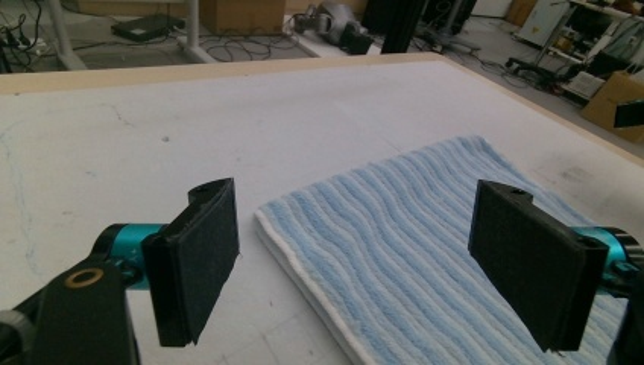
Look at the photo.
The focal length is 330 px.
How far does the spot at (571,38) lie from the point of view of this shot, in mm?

3726

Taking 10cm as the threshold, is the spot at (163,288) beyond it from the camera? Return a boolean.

false

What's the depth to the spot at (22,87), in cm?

26.6

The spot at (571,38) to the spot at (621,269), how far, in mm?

4896

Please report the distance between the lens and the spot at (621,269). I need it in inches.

2.6

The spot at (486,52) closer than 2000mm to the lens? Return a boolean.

false

